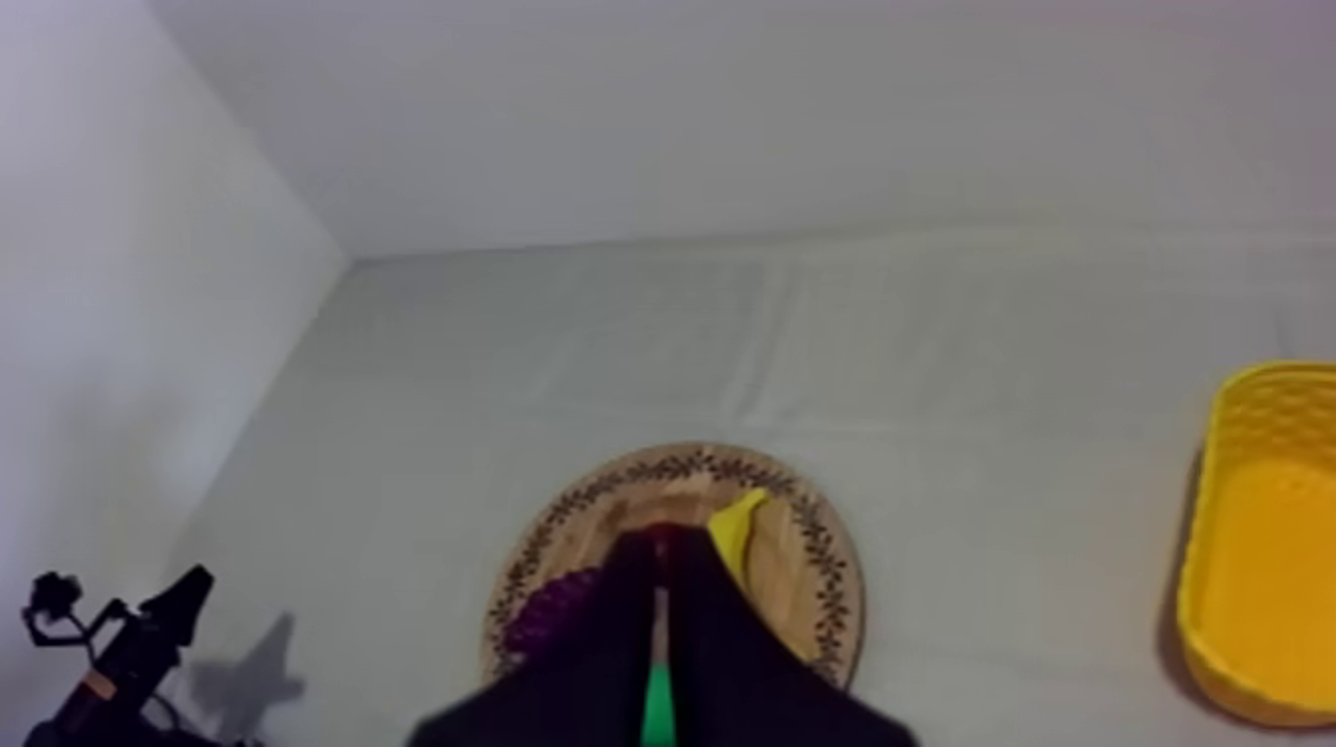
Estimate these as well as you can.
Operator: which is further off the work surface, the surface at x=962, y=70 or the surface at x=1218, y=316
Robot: surface at x=962, y=70
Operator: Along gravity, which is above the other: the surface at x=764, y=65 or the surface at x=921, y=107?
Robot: surface at x=764, y=65
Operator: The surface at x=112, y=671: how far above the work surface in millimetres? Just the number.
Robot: 199
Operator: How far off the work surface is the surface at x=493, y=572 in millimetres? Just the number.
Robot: 0
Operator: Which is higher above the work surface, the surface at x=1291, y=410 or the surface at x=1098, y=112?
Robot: surface at x=1098, y=112
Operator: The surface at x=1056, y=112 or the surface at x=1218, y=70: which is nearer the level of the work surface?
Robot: surface at x=1056, y=112
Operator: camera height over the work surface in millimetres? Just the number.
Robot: 512
